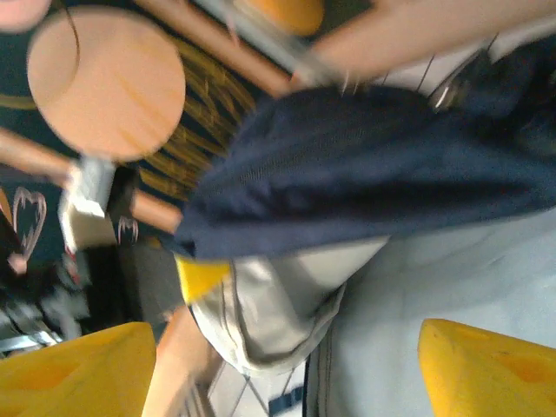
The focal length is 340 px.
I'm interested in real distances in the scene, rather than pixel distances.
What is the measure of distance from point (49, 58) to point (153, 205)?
0.968 feet

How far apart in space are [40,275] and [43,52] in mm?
489

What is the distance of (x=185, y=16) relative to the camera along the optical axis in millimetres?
634

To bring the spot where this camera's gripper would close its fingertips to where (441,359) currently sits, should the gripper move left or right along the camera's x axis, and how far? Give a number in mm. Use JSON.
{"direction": "right", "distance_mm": 37}

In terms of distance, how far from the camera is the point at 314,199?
0.629 feet

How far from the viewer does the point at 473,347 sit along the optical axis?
2.81 inches

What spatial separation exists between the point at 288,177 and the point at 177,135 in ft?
1.73

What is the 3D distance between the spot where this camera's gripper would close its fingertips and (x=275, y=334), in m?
0.18

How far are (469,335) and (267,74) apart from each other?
0.71m

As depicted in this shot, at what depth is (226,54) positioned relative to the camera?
2.211 ft

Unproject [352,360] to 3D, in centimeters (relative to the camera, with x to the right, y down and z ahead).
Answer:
(7.9, 15.8, 36.4)

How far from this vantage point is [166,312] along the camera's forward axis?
0.762ft

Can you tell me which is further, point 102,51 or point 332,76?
point 332,76

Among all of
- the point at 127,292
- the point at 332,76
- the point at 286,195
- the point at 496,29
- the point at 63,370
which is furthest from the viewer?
the point at 332,76

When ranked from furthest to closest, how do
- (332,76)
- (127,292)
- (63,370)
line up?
(332,76) → (127,292) → (63,370)

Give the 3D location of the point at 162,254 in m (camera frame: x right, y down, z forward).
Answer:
(-0.077, 0.029, 0.231)

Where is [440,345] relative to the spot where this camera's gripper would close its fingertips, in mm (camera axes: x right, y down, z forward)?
(36, -3, -12)

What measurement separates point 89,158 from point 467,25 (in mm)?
494

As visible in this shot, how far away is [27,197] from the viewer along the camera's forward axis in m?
0.57

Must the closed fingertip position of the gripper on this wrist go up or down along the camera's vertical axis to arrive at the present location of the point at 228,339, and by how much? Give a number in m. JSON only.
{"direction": "down", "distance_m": 0.055}

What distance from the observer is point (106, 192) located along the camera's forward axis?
0.802ft

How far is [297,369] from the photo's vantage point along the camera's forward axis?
0.49 m

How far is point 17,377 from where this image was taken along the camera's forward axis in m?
0.07

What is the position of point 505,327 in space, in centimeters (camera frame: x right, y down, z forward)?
(17.1, 8.6, 25.5)

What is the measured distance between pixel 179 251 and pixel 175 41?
553 millimetres

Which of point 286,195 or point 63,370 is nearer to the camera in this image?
point 63,370

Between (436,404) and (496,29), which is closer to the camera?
(436,404)
